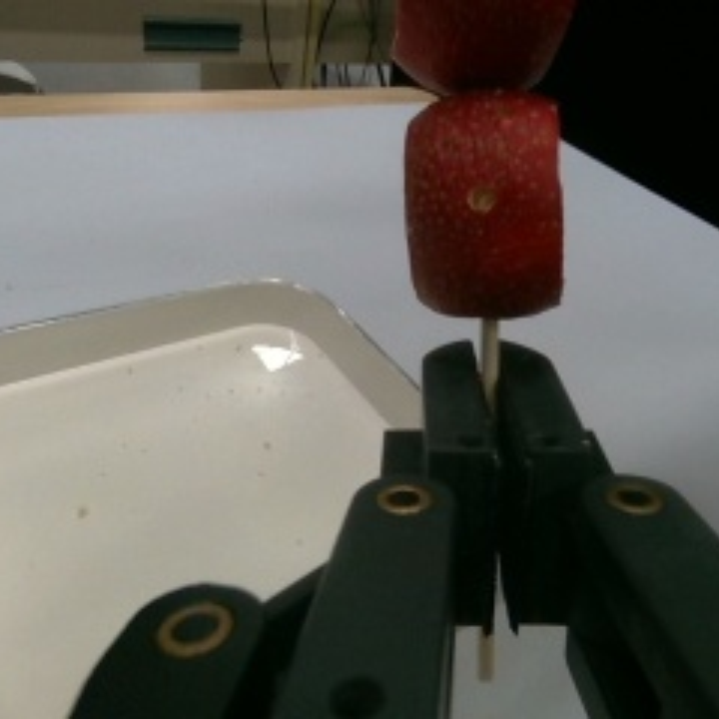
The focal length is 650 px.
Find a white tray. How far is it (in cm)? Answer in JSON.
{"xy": [130, 450], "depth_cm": 20.4}
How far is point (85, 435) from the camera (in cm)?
20.5
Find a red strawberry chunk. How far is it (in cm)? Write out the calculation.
Location: (480, 142)
Endpoints: (483, 94), (483, 316)
Size in pixels = 316 - 94 = 222 px
Real size: about 2.7 cm
Distance from the camera = focal length * real size / size in pixels = 650 * 2.7 / 222 = 7.9 cm
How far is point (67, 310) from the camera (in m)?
0.255
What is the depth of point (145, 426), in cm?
21.2
